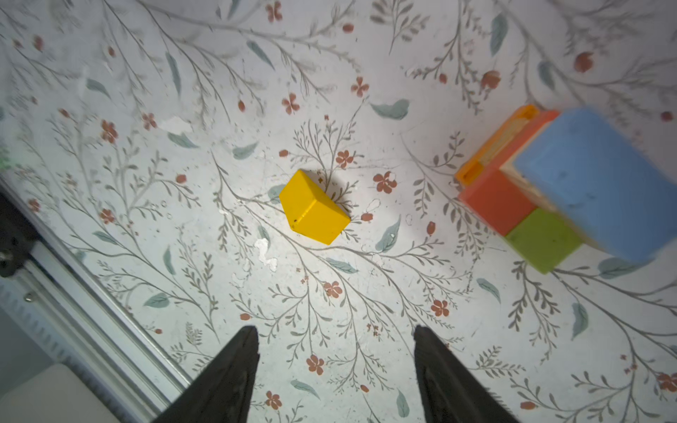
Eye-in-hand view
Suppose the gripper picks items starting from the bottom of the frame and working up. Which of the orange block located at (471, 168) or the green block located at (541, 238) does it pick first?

The green block

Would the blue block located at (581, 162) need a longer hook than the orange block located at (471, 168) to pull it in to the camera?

No

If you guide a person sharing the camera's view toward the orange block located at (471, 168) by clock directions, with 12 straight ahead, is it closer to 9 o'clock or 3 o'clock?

3 o'clock

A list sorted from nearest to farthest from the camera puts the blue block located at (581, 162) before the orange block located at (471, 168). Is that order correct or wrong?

Correct

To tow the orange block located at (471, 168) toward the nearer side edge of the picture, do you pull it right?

Yes

